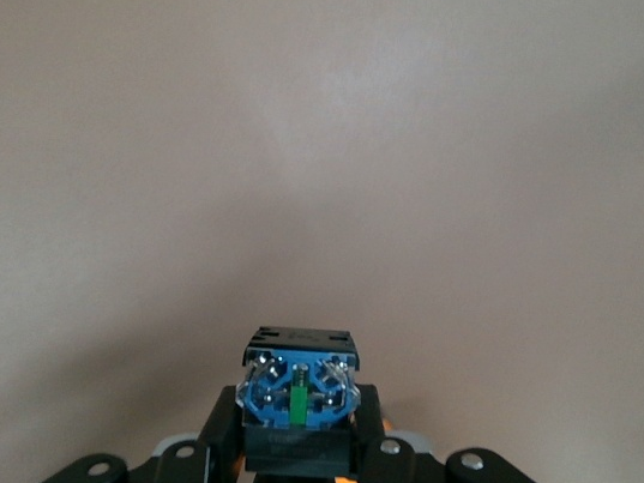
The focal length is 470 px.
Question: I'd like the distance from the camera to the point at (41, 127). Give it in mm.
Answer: 444 millimetres

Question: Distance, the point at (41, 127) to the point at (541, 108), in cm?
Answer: 48.9 centimetres

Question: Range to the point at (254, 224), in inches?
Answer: 18.5 inches

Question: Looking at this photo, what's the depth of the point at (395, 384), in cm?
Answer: 50.7 centimetres

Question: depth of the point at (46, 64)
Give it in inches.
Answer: 17.1 inches

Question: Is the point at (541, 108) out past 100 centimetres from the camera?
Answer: No

